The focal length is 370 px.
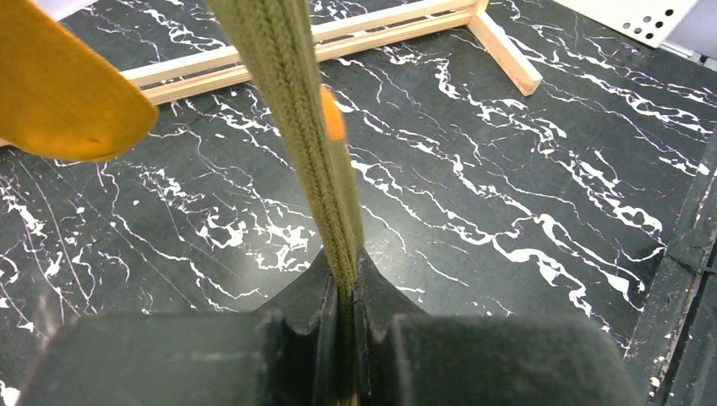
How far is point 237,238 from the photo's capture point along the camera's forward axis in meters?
0.33

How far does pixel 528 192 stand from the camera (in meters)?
0.36

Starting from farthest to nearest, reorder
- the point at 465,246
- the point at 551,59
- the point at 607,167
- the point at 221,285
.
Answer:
the point at 551,59 → the point at 607,167 → the point at 465,246 → the point at 221,285

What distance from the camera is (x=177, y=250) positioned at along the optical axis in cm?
31.8

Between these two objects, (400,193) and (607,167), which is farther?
(607,167)

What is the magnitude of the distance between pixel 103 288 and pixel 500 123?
41.4 cm

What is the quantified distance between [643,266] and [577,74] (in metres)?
0.24

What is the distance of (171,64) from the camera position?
361 millimetres

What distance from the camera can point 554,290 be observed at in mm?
314

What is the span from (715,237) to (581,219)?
132 mm

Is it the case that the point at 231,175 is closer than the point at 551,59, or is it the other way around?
the point at 231,175

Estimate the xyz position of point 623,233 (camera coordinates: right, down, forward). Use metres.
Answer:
(0.258, 0.025, 0.342)

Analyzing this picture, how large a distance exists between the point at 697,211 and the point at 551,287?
187 millimetres

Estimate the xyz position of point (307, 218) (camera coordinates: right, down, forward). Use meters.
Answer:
(-0.041, 0.011, 0.337)

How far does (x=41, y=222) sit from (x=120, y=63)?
207 millimetres

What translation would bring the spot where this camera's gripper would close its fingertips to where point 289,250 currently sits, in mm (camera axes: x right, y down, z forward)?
(-52, 21, 173)

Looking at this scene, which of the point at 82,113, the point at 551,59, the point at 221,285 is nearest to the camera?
the point at 82,113

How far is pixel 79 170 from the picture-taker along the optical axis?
35.1 centimetres

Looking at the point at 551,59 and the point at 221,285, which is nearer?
the point at 221,285

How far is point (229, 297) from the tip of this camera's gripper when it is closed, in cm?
19.0

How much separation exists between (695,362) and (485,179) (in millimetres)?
222

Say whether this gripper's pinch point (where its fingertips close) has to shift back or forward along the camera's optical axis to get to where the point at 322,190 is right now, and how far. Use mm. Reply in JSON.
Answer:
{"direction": "back", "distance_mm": 72}

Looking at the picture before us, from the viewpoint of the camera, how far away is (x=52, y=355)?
1.24 inches

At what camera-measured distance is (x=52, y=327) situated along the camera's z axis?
0.28m

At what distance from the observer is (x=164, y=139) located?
14.66 inches

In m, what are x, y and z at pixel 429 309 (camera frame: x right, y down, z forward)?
(0.065, 0.086, 0.303)

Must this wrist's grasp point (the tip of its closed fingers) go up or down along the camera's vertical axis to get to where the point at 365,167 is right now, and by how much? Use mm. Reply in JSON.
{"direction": "up", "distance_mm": 57}
